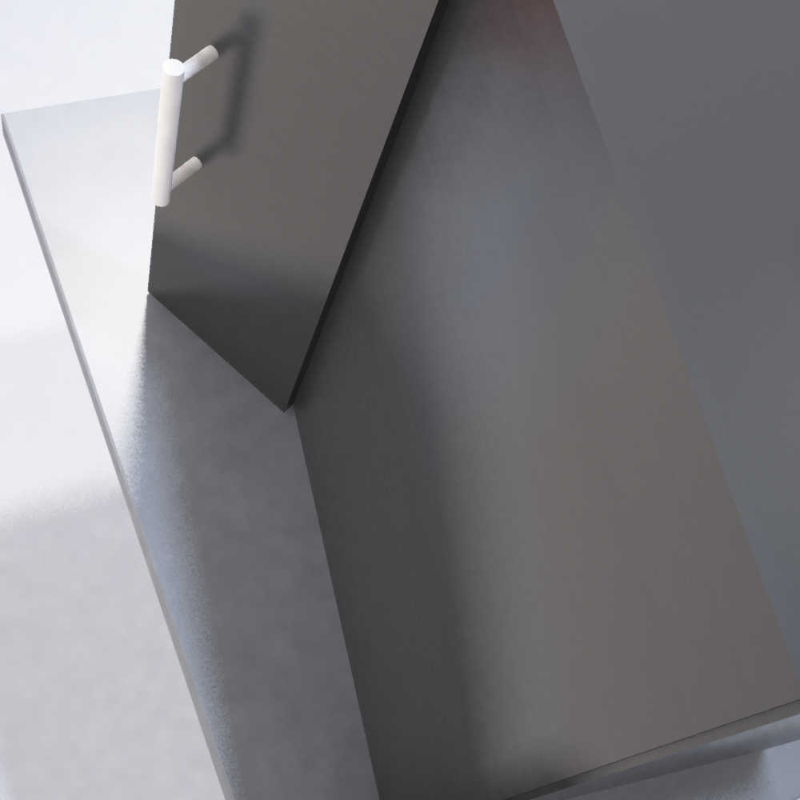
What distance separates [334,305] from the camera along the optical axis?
716 millimetres

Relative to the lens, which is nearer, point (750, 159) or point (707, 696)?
point (707, 696)

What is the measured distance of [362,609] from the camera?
29.03 inches

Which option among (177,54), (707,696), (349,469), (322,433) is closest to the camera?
(707,696)

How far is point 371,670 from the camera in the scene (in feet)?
2.403

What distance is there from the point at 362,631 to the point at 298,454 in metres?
0.155

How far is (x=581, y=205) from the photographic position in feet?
1.307

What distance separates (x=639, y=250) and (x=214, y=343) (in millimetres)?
526

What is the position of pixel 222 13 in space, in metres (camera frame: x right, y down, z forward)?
(-0.090, -0.195, 0.577)

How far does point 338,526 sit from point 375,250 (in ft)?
0.731

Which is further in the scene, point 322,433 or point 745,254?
point 322,433

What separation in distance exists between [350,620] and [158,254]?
28.9cm

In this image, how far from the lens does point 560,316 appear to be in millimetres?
423

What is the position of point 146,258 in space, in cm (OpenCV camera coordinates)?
(-19.4, -10.9, 87.8)

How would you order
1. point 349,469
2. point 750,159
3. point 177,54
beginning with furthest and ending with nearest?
point 349,469
point 177,54
point 750,159

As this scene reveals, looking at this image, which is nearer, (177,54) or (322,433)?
(177,54)

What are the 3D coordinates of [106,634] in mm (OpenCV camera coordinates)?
(-383, 306, 1494)

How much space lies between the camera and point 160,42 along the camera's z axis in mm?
1917

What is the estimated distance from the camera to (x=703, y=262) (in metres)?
0.368

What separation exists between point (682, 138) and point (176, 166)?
40.2 cm

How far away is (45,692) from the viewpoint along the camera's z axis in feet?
4.745

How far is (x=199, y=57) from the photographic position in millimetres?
595

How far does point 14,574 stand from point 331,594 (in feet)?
2.746
